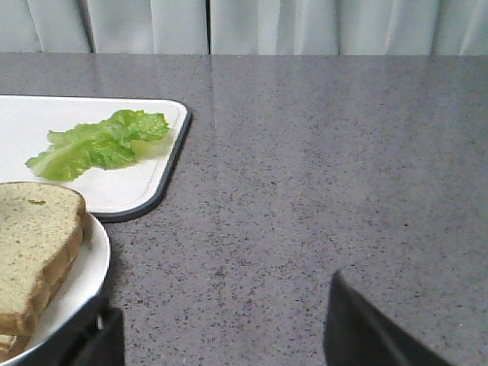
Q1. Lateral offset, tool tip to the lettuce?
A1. 0.122 m left

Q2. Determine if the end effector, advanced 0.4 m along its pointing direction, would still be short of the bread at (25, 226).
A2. no

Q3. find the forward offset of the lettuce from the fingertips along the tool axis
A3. 0.392 m

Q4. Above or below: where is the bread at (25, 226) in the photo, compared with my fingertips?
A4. above

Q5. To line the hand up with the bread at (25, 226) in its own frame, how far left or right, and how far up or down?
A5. 0.147 m left; 0.080 m down

